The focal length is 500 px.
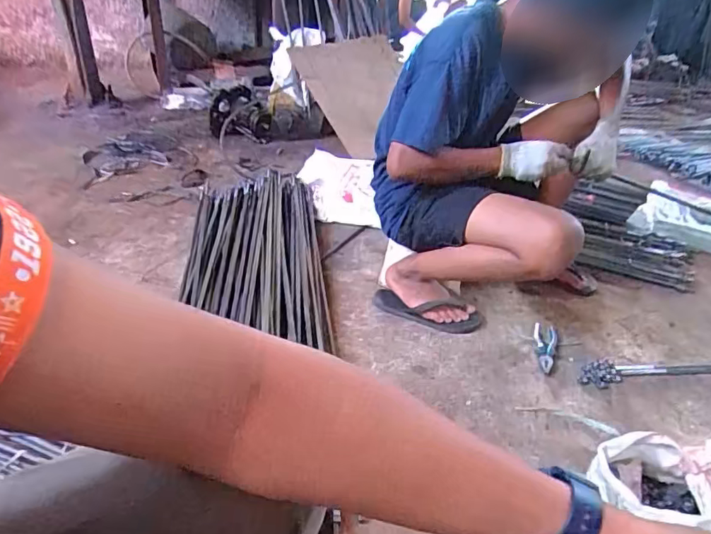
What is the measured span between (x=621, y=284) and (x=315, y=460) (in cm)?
140.9

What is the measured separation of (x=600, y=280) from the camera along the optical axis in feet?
4.684

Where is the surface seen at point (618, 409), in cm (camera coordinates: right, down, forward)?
(54.3, 29.6, 100.1)

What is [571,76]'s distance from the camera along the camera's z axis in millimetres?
1448

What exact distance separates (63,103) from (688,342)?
2.590m

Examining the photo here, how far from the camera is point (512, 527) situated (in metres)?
0.278

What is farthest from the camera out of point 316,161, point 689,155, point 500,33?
point 689,155

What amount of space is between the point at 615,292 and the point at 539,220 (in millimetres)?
606

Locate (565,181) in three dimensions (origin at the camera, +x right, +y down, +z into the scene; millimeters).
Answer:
(492, -197, 1174)

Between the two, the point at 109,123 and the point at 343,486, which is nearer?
the point at 343,486

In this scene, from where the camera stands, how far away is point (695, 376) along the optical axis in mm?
1113

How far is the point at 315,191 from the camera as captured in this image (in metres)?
1.683

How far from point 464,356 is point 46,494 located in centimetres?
93.6

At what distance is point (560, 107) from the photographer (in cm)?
120.0

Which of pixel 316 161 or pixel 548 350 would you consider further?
pixel 316 161

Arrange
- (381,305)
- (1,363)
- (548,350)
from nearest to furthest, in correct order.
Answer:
(1,363) → (548,350) → (381,305)

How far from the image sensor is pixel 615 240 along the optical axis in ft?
5.119

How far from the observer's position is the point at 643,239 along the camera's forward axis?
1583 millimetres

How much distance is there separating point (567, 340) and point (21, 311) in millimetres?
1193

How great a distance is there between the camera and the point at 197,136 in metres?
2.293

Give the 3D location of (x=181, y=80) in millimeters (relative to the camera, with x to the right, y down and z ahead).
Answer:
(-886, -949, 2672)

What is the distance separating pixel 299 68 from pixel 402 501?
6.906 feet

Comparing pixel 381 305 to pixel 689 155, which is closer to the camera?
pixel 381 305
